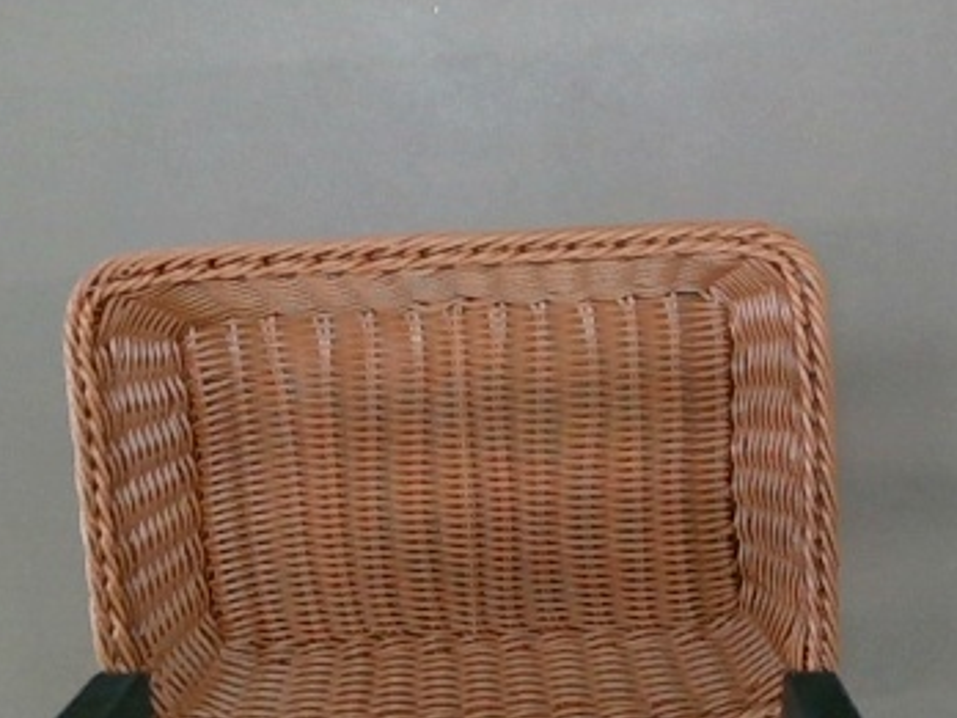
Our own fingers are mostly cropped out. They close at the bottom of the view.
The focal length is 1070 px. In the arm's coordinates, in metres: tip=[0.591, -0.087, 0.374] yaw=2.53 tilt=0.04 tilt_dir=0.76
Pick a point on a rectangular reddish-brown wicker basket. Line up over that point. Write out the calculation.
Rectangular reddish-brown wicker basket: at (433, 493)
Where the gripper would land: (522, 321)
Gap right in the picture ≈ -0.048 m
Gap up in the picture ≈ -0.087 m
Picture right, in the arm's axes = (cos(yaw), sin(yaw)) = (cos(2.53), sin(2.53)) = (-0.819, 0.574)
Picture up, in the arm's axes = (-sin(yaw), cos(yaw)) = (-0.574, -0.819)
Move = gap right · picture right + gap up · picture up = -0.048 · (-0.819, 0.574) + (-0.087) · (-0.574, -0.819) = (0.089, 0.044) m
New position = tip + move = (0.591, -0.087) + (0.089, 0.044) = (0.680, -0.043) m
Distance to move = √(0.089² + 0.044²) = 0.099 m
Lined up before the move (within 0.02 m)? 0.099 ≥ 0.02, so no
